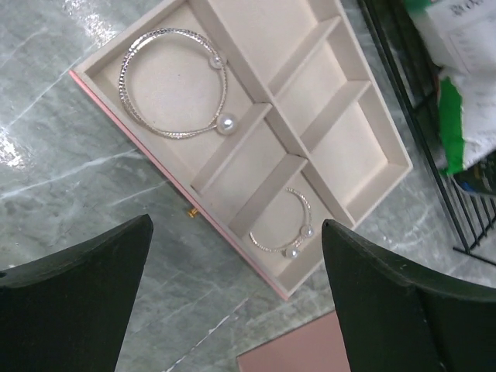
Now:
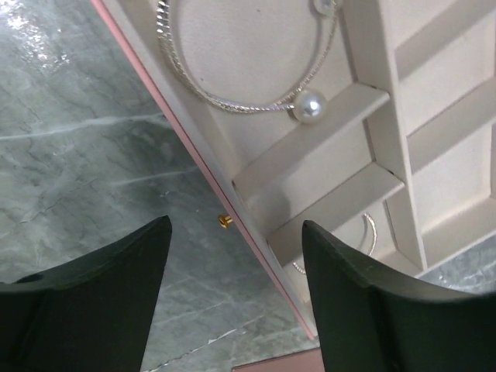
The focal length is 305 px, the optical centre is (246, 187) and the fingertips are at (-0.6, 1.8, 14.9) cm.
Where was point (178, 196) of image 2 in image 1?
[156, 206]
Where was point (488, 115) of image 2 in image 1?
[349, 99]
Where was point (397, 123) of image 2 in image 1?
[283, 120]
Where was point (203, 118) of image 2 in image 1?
[160, 146]
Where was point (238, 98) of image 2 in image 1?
[180, 129]
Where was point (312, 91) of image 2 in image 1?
[226, 114]
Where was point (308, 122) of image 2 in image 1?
[229, 133]
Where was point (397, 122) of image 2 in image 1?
[283, 119]
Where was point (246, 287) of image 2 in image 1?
[225, 273]
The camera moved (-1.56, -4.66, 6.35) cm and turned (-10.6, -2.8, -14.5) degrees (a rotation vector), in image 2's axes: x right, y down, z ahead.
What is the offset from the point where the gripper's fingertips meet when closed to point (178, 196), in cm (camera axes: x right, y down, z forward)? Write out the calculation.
Match in image 1: (156, 206)
Lens distortion: small
Without the rotation = (156, 206) rotated by (10.6, 2.8, 14.5) degrees = (176, 129)
Disparity in y = 129 - 196 = -67 px
Pixels from centre = 129 - 187 = -58 px
Depth = (focal length · move down - pixels from centre · move ahead) / disparity = (305 · (-4.66) - (-58) · 6.35) / (-67) = (-1421.3 - (-368.3)) / (-67) = -1053 / (-67) = 15.7 cm
Right of the camera = (x - centre x) · depth / focal length = (178 - 246) · 15.7 / 305 = -3.5 cm
Down from the camera = (y - centre y) · depth / focal length = (196 - 187) · 15.7 / 305 = 0.5 cm
Offset = (right, down, depth) - fingertips = (-3.5, 0.5, 15.7) - (-0.6, 1.8, 14.9) = (-2.9, -1.3, 0.8) cm
Would closing now pinch that exact spot? maybe
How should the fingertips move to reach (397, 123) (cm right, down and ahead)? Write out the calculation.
Match in image 1: (283, 120)
Lens distortion: small
Without the rotation = (283, 120) rotated by (10.6, 2.8, 14.5) degrees = (325, 72)
Disparity in x = 325 - 397 = -72 px
Pixels from centre = 325 - 246 = 79 px
Depth = (focal length · move right - pixels from centre · move ahead) / disparity = (305 · (-1.56) - 79 · 6.35) / (-72) = (-475.8 - 501.65) / (-72) = -977.45 / (-72) = 13.6 cm
Right of the camera = (x - centre x) · depth / focal length = (397 - 246) · 13.6 / 305 = 6.7 cm
Down from the camera = (y - centre y) · depth / focal length = (123 - 187) · 13.6 / 305 = -2.9 cm
Offset = (right, down, depth) - fingertips = (6.7, -2.9, 13.6) - (-0.6, 1.8, 14.9) = (7.3, -4.7, -1.3) cm
Would closing now pinch that exact spot? no
